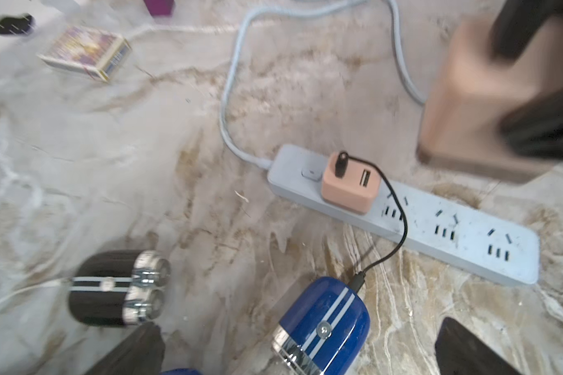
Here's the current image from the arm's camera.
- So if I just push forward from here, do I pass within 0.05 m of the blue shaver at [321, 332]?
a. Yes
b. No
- b
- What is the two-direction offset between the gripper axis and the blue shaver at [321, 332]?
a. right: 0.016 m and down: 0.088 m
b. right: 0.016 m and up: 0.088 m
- a
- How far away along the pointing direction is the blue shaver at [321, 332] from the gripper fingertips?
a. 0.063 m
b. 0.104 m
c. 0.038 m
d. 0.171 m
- a
